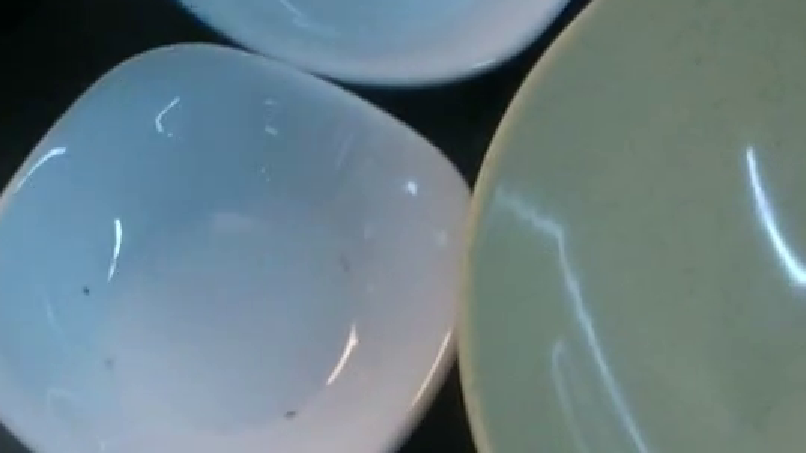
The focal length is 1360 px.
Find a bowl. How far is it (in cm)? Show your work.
Pixel: (211, 274)
Edges: (21, 168), (419, 415)
Apparent size = sqrt((419 - 21)^2 + (415 - 168)^2) = 468 px
Actual size ≈ 13.0 cm
Depth = focal length * actual size / apparent size = 1360 * 13.0 / 468 = 37.8 cm
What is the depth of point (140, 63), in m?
0.380
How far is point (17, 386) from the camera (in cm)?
36.8
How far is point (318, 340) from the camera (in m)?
0.376
